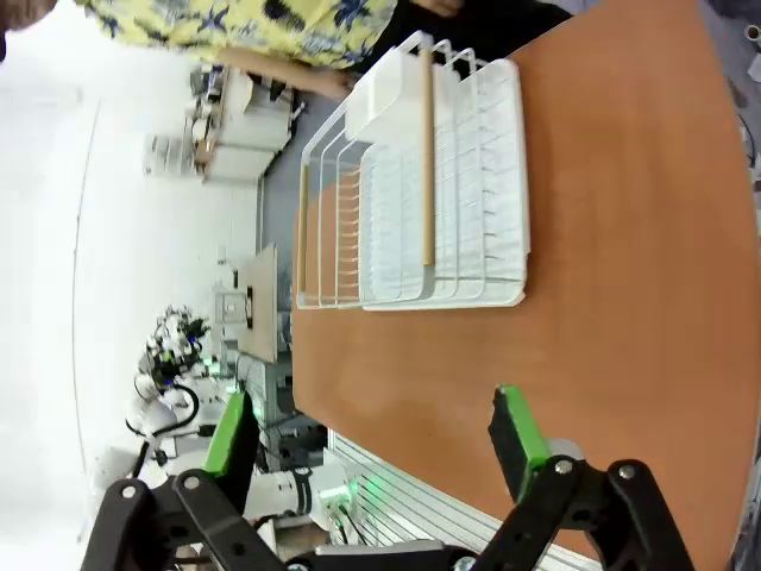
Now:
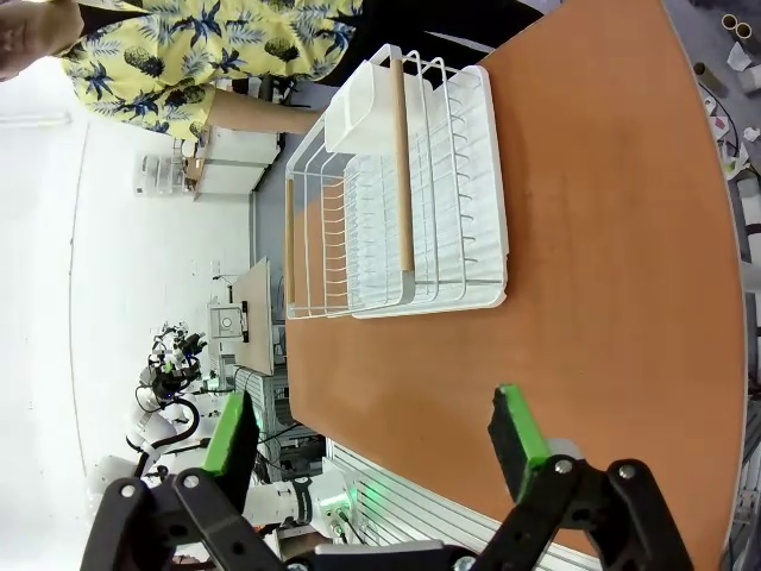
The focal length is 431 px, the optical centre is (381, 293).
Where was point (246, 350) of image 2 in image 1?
[250, 336]
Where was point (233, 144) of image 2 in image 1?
[245, 128]
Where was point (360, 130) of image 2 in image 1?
[383, 119]
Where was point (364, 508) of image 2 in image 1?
[364, 502]
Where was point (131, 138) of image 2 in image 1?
[141, 119]
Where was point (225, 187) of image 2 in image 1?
[234, 171]
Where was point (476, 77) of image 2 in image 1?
[504, 72]
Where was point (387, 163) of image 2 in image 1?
[406, 154]
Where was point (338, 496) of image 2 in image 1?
[338, 489]
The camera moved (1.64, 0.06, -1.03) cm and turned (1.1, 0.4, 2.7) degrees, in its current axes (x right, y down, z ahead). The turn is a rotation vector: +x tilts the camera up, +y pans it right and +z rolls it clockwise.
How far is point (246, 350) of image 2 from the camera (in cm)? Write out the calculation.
In image 1: (250, 336)
Lens distortion: small
With the camera's turn undone = (250, 336) rotated by (-1.1, -0.4, -2.7) degrees = (249, 351)
Disparity in x = 249 - 246 = 3 px, too small to triangulate
Depth ≈ 245.1 cm
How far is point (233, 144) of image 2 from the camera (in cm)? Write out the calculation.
In image 1: (245, 128)
Lens distortion: too large to triangulate
Depth ≈ 352.0 cm
